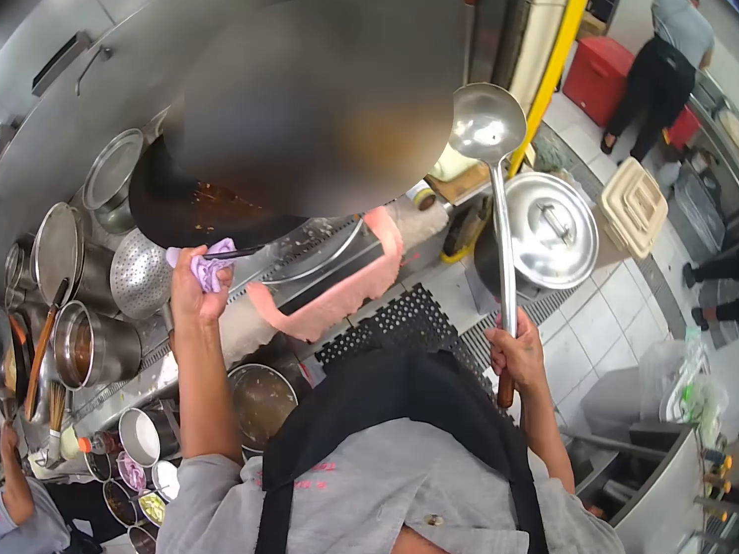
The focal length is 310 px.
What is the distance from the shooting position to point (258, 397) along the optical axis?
835mm

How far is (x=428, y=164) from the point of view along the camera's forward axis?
776 millimetres

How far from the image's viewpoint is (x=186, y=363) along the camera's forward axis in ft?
1.08

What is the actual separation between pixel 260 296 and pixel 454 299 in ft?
3.13

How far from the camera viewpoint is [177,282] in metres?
0.34

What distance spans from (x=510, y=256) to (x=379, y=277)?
361 millimetres

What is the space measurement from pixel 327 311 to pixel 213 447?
0.46 metres

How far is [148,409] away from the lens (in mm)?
603

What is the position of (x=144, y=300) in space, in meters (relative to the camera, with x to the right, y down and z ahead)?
(-0.614, 0.062, 0.671)

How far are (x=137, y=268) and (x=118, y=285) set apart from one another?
0.08m

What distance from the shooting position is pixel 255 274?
70.2cm

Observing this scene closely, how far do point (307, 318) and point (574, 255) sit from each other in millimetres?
747

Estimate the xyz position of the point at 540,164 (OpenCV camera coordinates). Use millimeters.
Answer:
(929, -606, 1389)

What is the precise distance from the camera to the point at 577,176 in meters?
1.43

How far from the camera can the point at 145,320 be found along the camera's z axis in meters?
0.67

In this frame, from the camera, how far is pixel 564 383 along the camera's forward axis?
3.952ft

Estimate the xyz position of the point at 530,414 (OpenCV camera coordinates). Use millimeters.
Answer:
(242, 202, 374)
